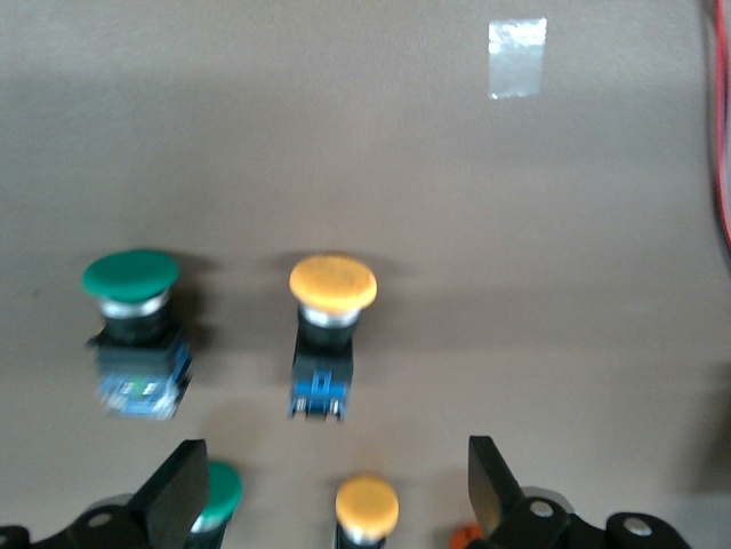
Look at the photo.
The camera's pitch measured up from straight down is 24 deg.
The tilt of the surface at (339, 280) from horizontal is 74 deg.
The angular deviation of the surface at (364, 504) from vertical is 7 deg.
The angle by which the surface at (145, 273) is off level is 76 deg.
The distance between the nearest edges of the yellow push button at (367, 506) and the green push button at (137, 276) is 16.4 cm.
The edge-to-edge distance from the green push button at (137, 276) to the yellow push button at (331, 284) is 5.3 cm.
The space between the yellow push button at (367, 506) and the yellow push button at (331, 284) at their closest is 13.9 cm.
